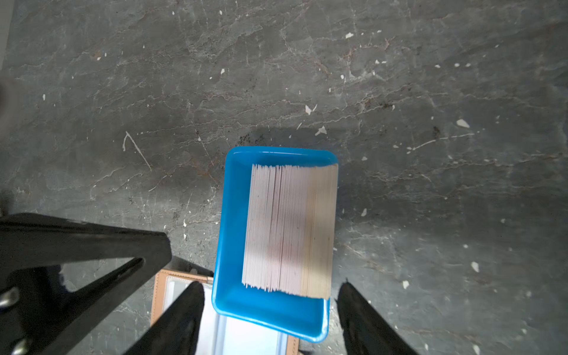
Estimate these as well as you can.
Q1. What left/right and up/down correction puts the small blue plastic tray seen at (294, 314) dead ahead of the jaws, in inches? No need to be exact. Write numbers in words.
A1. Right by one inch; down by three inches

Q2. If I'm looking through this camera, how far away is the small blue plastic tray seen at (294, 314), in inches? No need to be exact. Write numbers in words.
A2. Six inches

